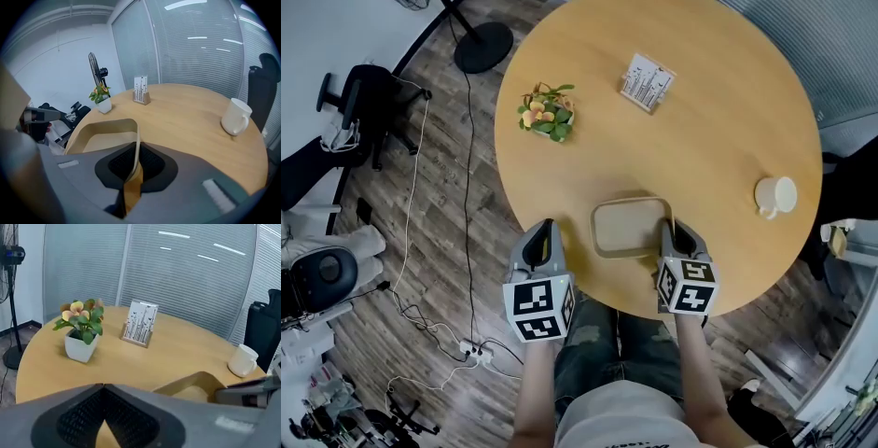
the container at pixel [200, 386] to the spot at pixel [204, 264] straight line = 38.9 in.
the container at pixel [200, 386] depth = 10.8 in.
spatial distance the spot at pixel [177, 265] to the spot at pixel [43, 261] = 57.6 in.
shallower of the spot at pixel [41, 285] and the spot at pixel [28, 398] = The spot at pixel [28, 398].
